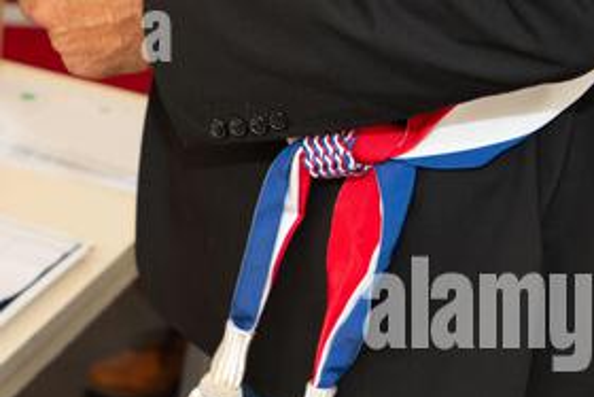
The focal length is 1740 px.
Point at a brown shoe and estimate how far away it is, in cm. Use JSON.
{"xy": [138, 372], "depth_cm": 219.6}
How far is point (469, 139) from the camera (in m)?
1.22
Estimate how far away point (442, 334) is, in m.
1.28
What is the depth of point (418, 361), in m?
1.29
